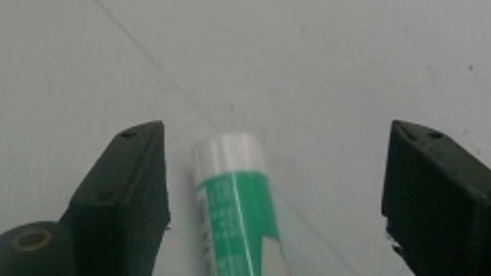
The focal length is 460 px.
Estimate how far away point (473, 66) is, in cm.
19.6
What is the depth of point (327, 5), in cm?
21.1
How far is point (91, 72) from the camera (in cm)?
19.4
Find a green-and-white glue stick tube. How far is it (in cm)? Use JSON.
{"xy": [245, 262], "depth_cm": 13.5}
